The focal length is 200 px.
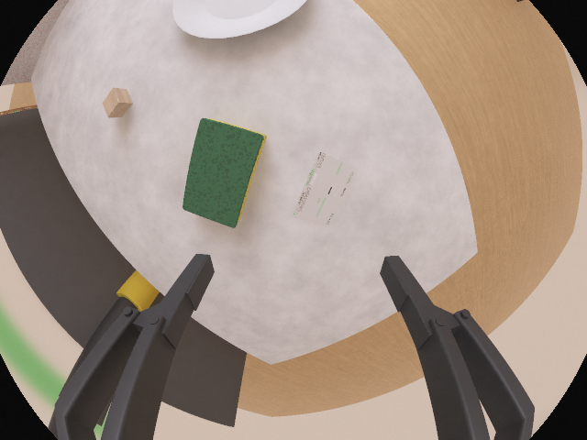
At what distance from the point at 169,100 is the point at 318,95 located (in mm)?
191

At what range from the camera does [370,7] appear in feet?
1.862

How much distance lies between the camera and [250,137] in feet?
0.626

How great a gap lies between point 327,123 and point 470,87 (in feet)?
4.489

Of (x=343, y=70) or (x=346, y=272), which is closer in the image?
(x=343, y=70)

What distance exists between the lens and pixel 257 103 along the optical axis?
7.93 inches

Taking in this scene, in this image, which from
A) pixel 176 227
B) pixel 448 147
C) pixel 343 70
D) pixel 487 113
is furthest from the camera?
pixel 487 113

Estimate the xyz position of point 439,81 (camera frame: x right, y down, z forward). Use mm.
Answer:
(821, -780, 718)

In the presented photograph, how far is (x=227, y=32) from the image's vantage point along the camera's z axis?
146 millimetres

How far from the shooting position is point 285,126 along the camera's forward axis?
0.213m

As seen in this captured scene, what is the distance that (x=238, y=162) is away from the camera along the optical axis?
0.663 ft

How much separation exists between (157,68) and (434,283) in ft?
1.937

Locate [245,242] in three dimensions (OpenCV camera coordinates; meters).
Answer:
(-0.068, 0.032, 0.278)

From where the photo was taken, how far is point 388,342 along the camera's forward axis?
1663 millimetres

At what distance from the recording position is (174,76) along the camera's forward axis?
18.0 centimetres

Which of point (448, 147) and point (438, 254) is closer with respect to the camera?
point (448, 147)

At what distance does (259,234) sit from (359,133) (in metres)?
0.184

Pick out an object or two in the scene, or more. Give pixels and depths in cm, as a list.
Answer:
- sponge (221, 170): 20.6 cm
- block (117, 103): 16.0 cm
